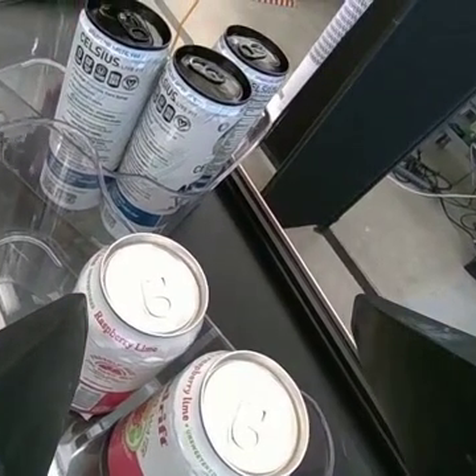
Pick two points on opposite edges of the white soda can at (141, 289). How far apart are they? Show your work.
Real span ≈ 7.9 cm
Endpoints: (138, 388), (143, 235)
Span in pixels = √((143 − 138)² + (388 − 235)²) = 153 px
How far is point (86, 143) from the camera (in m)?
0.296
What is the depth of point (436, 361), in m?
0.076
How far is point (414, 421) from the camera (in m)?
0.083
